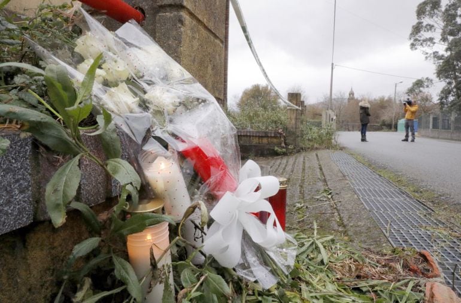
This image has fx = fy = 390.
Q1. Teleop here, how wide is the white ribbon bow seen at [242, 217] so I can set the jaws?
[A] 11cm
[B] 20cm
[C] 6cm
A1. A

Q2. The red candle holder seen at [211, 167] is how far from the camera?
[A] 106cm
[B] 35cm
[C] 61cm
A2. C

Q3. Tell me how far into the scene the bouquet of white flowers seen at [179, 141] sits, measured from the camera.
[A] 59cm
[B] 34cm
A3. A

